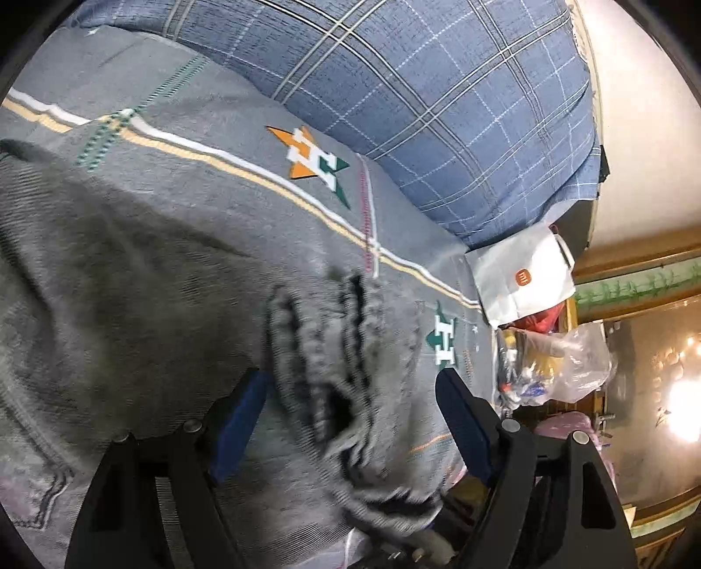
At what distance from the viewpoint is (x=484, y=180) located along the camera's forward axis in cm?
38.7

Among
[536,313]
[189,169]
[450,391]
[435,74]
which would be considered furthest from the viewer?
[536,313]

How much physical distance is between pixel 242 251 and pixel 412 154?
0.294m

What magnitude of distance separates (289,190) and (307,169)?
4.3 cm

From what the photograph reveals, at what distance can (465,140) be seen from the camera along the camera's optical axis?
312mm

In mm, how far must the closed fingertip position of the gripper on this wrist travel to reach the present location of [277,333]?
44

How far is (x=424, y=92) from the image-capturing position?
0.241 metres

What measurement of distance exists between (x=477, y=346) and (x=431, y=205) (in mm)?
270

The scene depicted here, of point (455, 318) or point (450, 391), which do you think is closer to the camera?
point (450, 391)

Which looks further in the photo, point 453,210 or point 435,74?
point 453,210

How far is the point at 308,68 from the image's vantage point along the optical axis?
0.658 ft

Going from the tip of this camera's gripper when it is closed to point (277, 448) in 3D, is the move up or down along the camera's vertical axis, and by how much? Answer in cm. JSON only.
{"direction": "down", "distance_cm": 4.5}

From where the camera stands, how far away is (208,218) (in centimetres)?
13.8

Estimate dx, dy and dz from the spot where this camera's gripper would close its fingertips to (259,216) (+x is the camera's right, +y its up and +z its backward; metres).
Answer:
(-0.060, 0.090, -0.037)

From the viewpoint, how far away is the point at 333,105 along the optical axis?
0.252 meters

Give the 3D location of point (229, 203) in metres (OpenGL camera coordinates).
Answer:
(-0.076, 0.060, -0.151)

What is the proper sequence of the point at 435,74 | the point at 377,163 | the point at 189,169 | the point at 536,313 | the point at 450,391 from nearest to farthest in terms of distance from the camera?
the point at 450,391, the point at 189,169, the point at 435,74, the point at 377,163, the point at 536,313

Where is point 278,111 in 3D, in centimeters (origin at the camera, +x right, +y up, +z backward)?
(-7.1, 18.8, -21.6)

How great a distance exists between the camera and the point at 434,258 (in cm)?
38.0

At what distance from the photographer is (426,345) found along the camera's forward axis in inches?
11.82

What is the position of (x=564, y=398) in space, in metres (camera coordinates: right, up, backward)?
(0.539, -0.249, -0.480)

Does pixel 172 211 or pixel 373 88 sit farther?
pixel 373 88

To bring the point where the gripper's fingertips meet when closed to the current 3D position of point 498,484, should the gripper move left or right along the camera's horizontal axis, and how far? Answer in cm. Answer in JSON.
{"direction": "right", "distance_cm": 3.8}

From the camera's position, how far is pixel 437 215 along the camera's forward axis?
1.519ft

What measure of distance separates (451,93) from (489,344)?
1.619 ft

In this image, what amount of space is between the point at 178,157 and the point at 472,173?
406 millimetres

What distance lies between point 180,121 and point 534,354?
2.440 feet
